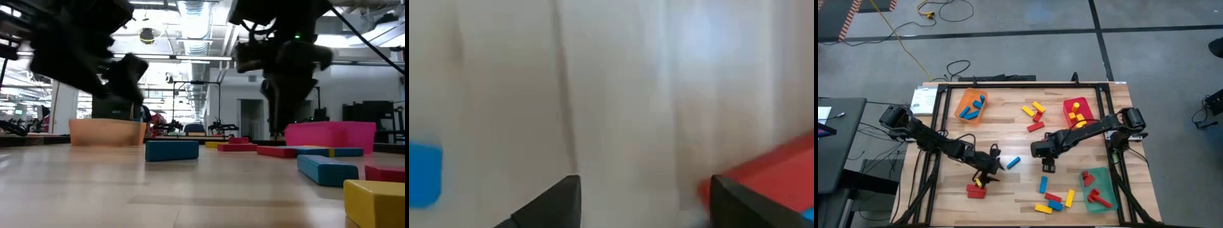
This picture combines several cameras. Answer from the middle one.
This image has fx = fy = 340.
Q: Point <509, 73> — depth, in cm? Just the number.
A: 14.8
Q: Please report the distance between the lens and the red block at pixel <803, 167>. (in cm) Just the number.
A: 13.4
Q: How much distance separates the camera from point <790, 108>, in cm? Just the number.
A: 14.6
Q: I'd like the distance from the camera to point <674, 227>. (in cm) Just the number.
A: 15.2
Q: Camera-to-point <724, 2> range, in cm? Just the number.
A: 14.2
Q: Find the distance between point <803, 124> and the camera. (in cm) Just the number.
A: 14.6
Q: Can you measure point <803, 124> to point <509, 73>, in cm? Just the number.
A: 13.0
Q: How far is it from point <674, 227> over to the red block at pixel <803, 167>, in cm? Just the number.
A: 6.0
